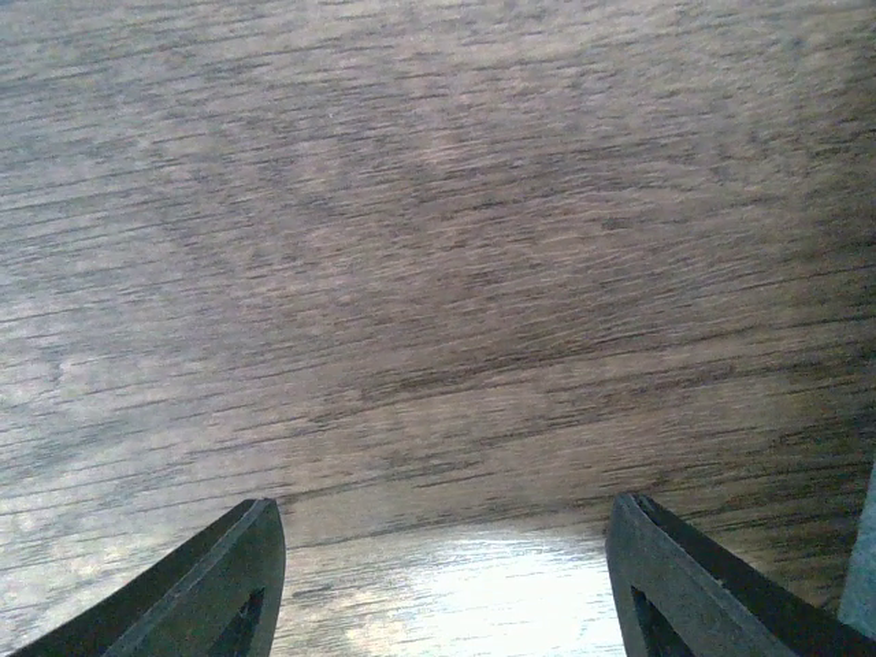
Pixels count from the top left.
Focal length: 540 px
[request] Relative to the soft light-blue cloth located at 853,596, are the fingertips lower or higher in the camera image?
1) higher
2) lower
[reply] 1
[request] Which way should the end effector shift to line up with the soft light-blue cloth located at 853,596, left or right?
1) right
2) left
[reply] 1
